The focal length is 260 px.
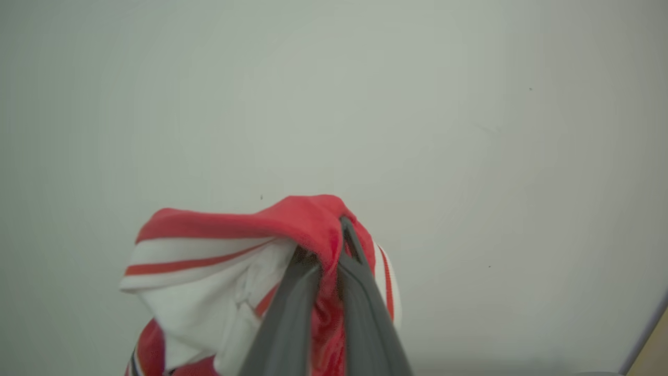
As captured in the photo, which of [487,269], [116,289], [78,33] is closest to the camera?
[78,33]

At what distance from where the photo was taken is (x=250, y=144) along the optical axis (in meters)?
0.422

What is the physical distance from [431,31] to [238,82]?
329 mm

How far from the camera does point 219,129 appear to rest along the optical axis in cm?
40.8

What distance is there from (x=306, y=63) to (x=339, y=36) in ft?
0.221

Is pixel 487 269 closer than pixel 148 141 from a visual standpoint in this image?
No

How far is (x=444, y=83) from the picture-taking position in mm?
438

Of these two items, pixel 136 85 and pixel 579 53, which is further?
pixel 579 53

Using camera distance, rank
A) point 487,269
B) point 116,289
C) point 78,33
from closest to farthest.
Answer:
point 78,33, point 116,289, point 487,269

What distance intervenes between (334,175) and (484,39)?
1.151ft

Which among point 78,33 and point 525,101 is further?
point 525,101

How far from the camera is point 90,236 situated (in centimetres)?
41.7

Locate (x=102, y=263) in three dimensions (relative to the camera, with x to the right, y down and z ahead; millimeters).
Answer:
(-406, 97, 432)

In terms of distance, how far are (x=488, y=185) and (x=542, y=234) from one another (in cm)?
16.9

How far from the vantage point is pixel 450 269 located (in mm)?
516

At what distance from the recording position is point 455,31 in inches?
16.35

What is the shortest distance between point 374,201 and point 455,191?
15.9cm

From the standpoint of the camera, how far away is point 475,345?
0.572 meters

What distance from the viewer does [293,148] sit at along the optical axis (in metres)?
0.433

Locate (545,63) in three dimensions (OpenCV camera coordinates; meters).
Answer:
(0.397, -0.270, 0.448)

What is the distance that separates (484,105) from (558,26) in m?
0.196

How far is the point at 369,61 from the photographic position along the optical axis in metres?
0.411

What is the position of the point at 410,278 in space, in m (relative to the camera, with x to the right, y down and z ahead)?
(0.162, 0.145, 0.522)
